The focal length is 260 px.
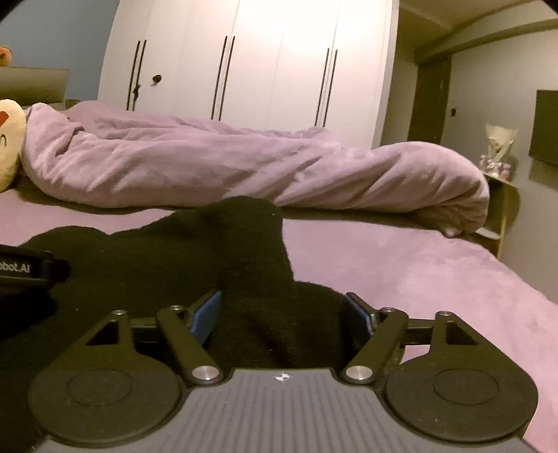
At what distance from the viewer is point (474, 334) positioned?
0.218 feet

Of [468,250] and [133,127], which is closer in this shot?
[468,250]

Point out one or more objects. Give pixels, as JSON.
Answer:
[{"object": "small shelf", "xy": [502, 184]}]

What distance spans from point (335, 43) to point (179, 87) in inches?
50.28

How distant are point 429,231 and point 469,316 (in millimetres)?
279

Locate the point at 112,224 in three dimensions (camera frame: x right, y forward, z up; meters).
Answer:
(-0.258, 0.332, 0.015)

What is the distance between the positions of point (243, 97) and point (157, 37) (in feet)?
3.277

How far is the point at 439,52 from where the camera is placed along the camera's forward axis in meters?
2.197

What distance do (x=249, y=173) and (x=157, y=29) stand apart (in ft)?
7.189

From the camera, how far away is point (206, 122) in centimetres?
97.8

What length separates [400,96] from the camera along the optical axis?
3069 mm

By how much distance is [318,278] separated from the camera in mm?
269

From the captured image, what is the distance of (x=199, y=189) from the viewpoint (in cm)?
39.9

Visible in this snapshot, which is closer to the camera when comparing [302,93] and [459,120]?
[302,93]

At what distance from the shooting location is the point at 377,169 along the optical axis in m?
0.447

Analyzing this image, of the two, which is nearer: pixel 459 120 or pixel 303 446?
pixel 303 446

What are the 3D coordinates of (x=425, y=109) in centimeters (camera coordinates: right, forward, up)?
(191.8, 282.4, 169.6)

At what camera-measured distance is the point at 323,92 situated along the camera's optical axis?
1.742 metres
